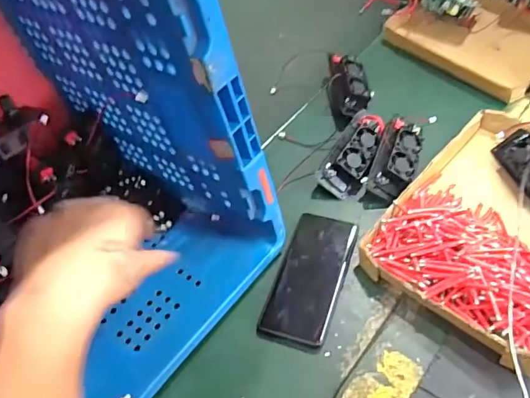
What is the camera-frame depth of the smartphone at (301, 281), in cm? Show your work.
Opposite edges: (331, 218), (288, 343)
Real size across the line of sight ~ 15.9 cm
Size in the image = sqrt((331 - 288)**2 + (343 - 218)**2) = 132 px
Focal length ~ 470 px
Depth = focal length * real size / size in the image = 470 * 15.9 / 132 = 56.6 cm
